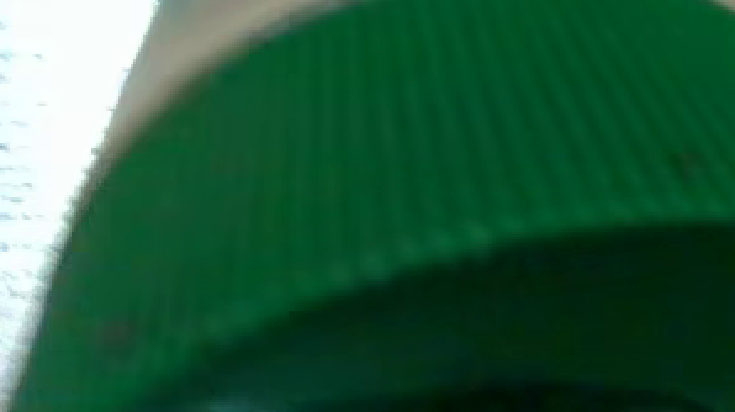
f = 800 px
In this image, the depth of the spot at pixel (50, 109) is roughly 12 centimeters.
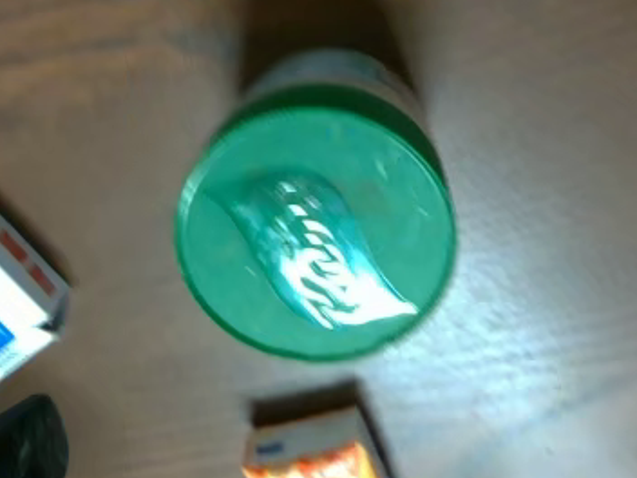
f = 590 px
In this image, the depth of the spot at pixel (247, 183) is roughly 13 centimeters.
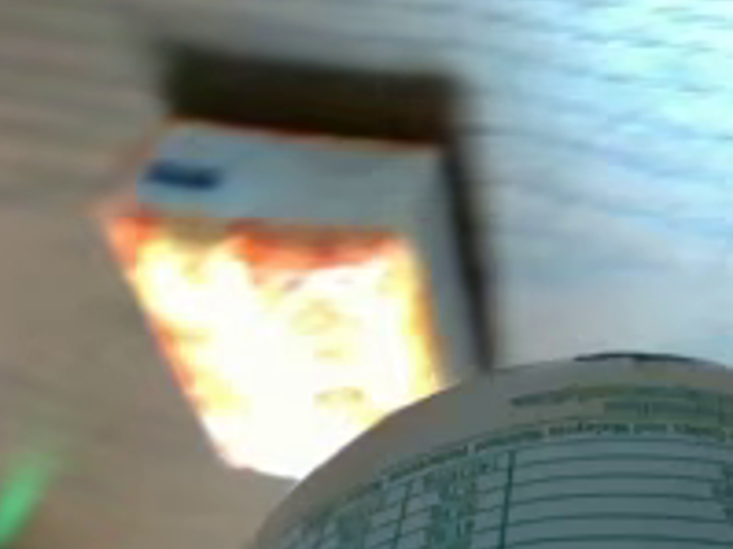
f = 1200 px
In this image, the depth of the spot at pixel (506, 318) is roughly 23 centimeters.
